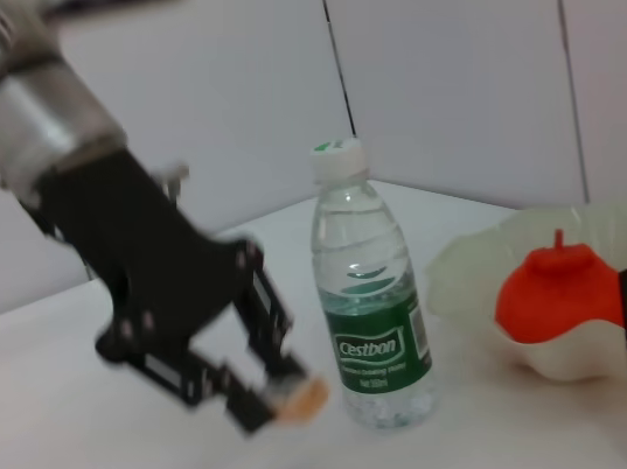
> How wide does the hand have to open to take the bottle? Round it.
It's about 2in across.
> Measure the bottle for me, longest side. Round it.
It comes to about 7in.
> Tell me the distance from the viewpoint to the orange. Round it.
Somewhere near 18in.
